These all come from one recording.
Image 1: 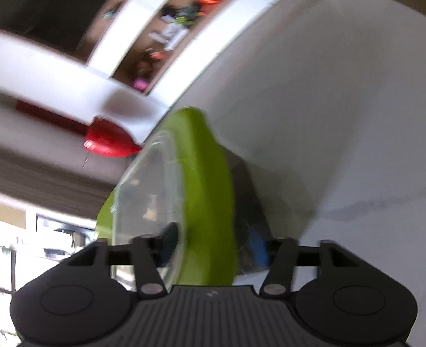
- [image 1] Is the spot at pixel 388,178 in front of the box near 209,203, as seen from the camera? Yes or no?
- no
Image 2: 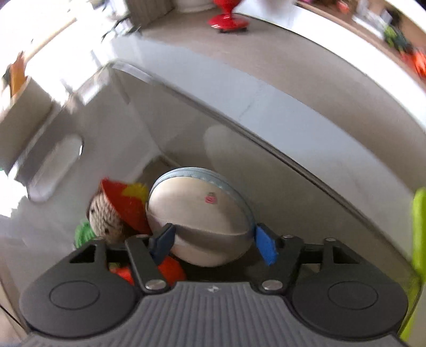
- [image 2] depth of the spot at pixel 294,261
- around 6.9 centimetres
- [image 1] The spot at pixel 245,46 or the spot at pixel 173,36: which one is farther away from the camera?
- the spot at pixel 173,36
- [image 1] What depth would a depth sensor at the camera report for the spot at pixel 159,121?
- around 167.3 centimetres
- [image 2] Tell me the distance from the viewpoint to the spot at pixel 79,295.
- around 4.5 centimetres
